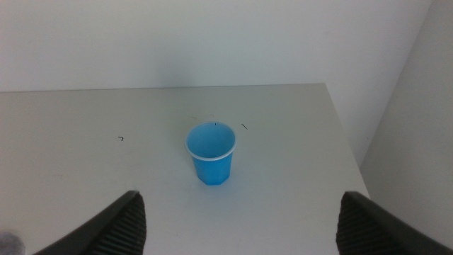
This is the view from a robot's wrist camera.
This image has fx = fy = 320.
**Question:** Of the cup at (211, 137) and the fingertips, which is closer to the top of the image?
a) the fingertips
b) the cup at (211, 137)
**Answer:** b

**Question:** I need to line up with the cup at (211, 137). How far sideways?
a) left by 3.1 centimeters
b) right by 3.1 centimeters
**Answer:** a

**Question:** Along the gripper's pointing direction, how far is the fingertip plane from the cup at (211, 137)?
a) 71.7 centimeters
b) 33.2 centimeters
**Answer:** b

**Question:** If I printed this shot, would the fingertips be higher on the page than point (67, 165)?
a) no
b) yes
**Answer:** a

